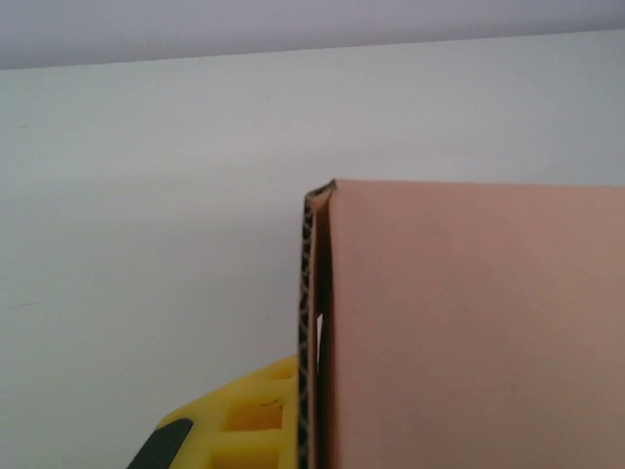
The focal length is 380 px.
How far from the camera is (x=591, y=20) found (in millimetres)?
553

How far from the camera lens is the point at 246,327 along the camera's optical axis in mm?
237

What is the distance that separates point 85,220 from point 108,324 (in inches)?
3.40

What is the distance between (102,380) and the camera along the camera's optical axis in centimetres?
20.9

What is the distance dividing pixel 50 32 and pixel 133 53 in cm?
8.0

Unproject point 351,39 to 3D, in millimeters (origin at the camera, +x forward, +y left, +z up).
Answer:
(485, -53, 248)

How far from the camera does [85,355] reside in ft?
0.709

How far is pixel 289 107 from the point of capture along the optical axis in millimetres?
375

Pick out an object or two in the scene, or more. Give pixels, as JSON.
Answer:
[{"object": "upright card wall", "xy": [311, 322]}, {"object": "broad pink panel", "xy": [469, 322]}]

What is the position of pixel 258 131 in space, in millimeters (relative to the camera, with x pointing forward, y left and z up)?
(349, 47, 94)

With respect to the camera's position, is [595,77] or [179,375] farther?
[595,77]

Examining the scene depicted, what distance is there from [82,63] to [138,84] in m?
0.100

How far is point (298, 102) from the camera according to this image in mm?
382

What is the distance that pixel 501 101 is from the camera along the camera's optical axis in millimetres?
427

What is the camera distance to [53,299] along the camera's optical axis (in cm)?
23.3

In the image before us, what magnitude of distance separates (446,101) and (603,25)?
1.206ft

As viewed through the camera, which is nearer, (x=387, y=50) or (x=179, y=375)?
(x=179, y=375)

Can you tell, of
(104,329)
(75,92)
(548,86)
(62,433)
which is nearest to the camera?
(62,433)
